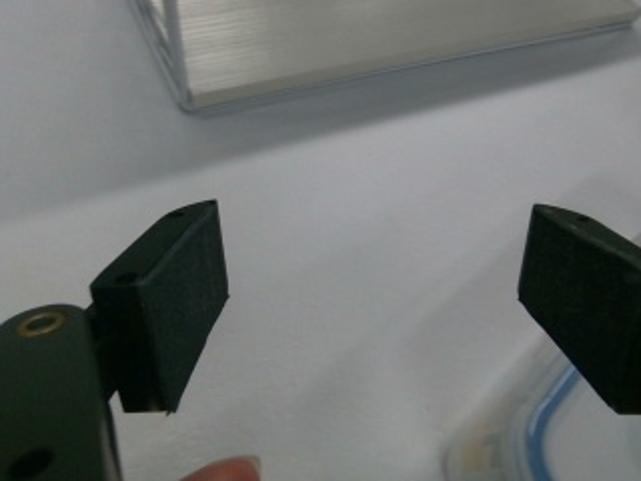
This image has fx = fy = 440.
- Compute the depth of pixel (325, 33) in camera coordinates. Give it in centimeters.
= 27.3
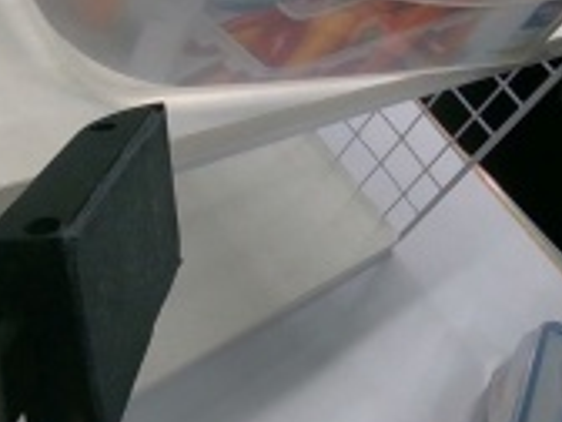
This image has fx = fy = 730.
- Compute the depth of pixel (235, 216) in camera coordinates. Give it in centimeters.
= 42.0
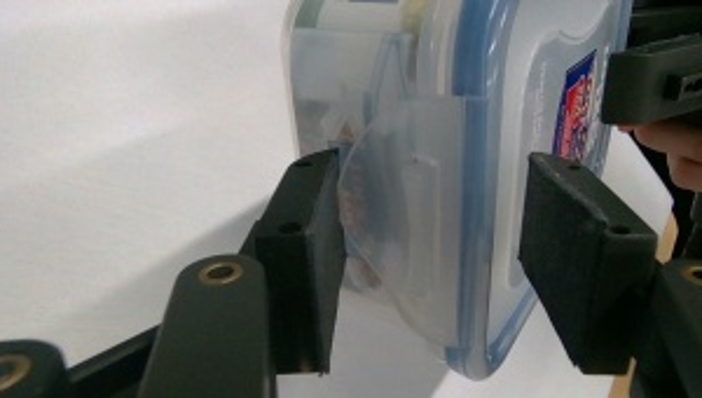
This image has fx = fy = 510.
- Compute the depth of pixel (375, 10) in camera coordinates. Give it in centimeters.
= 10.8
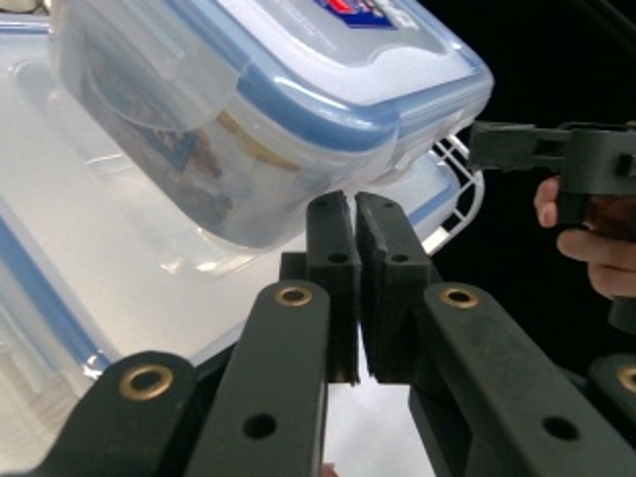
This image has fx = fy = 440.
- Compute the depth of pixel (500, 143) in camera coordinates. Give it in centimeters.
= 22.1
